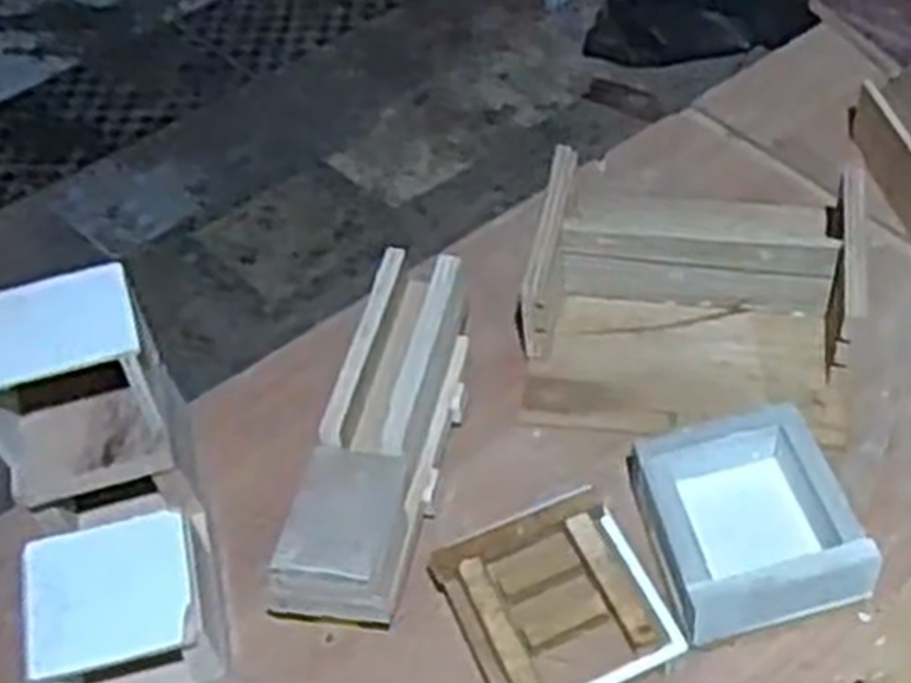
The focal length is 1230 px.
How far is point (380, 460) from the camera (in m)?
0.863
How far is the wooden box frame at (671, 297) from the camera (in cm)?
98.7
